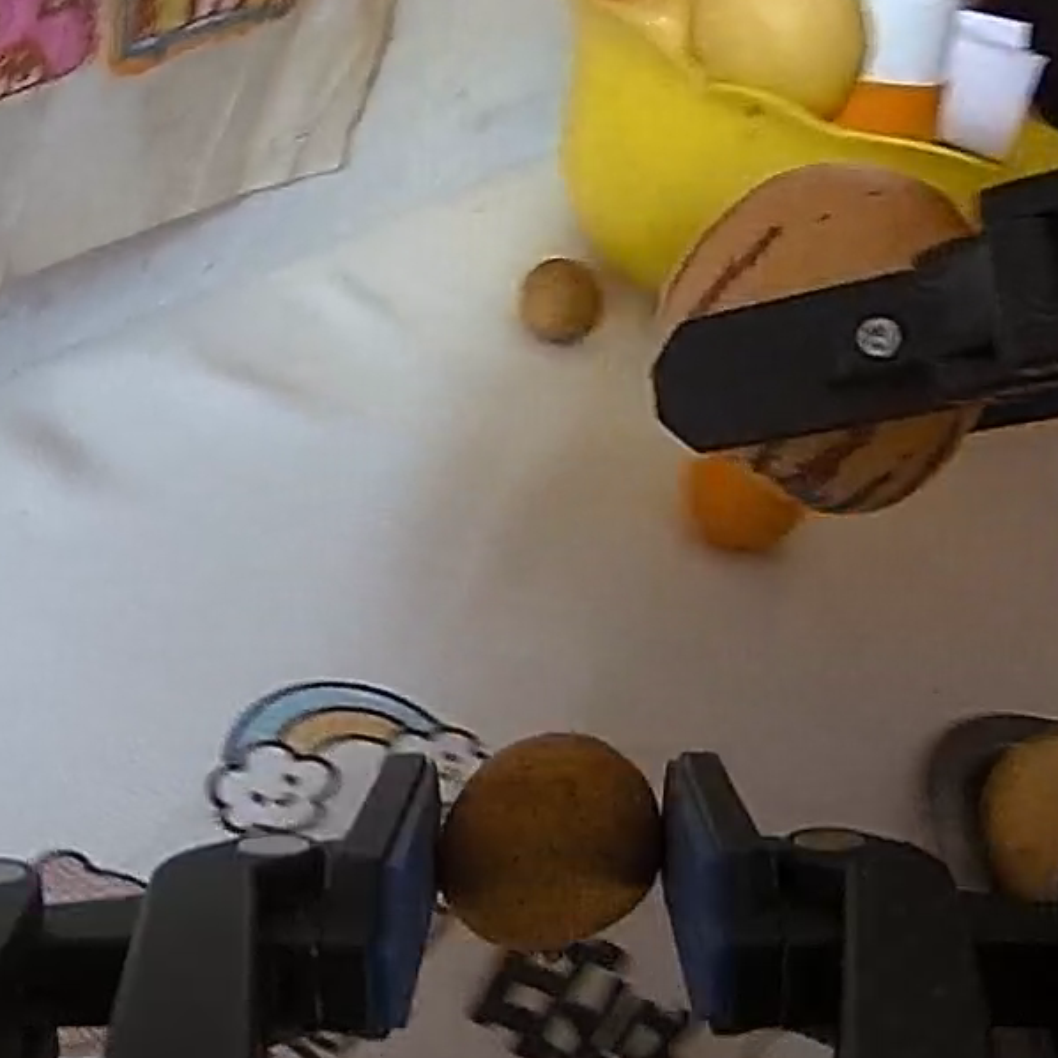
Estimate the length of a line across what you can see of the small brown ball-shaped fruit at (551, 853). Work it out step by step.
Real span ≈ 2.3 cm
Edge pixels: (511, 745), (583, 938)
Span in the image = √((583 − 511)² + (938 − 745)²) = 206 px
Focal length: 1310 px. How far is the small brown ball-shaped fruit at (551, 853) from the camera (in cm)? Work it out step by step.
Distance from the camera = focal length × real span / span in the image = 1310 × 2.3 / 206 = 14.6 cm
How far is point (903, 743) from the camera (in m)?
0.296
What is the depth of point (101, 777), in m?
0.219
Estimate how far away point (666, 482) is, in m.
0.362
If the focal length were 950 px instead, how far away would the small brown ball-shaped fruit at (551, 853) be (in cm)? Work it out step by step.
Distance from the camera = focal length × real span / span in the image = 950 × 2.3 / 206 = 10.6 cm
